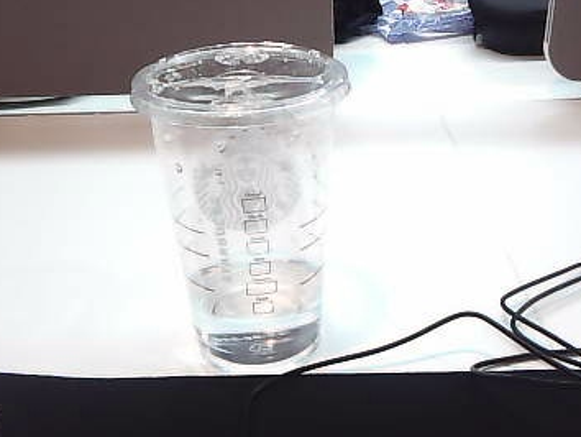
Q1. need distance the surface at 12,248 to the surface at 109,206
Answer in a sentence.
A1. The distance is about 7.8 cm.

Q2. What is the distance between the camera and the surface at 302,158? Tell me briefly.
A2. Roughly 31.8 cm from the viewpoint.

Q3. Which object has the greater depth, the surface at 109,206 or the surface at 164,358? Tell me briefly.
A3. Probably the surface at 109,206.

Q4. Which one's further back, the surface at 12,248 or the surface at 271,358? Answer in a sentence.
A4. The surface at 12,248 is the farther one.

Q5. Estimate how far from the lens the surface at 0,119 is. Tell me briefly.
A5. Approximately 72.3 cm.

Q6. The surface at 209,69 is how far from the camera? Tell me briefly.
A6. Roughly 33.3 cm.

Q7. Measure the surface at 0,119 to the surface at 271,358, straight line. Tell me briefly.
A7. ~47.6 cm

